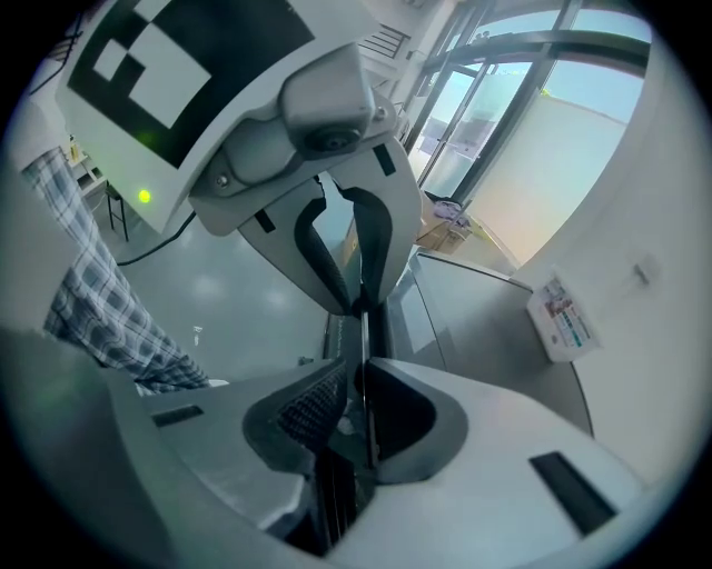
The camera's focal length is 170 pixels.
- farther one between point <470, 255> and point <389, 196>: Point <470, 255>
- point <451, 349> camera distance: 13 cm
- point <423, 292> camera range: 17 cm
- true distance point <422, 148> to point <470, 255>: 201 cm
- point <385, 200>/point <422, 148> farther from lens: Point <422, 148>
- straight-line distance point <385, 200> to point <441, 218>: 111 cm
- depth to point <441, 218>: 101 cm
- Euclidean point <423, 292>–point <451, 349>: 6 cm
